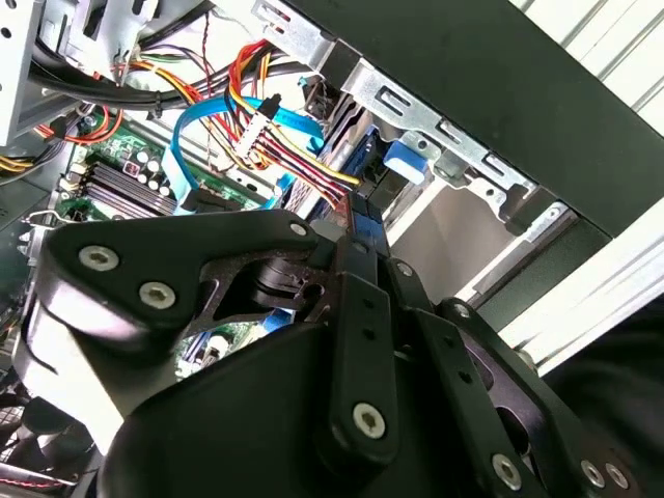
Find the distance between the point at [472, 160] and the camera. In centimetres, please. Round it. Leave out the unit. 15
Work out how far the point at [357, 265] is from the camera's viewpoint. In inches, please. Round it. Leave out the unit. 4
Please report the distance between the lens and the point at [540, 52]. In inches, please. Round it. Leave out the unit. 5
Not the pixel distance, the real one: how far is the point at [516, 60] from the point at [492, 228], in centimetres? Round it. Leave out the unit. 11
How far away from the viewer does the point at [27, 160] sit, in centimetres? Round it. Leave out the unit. 29
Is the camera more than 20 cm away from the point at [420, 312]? no
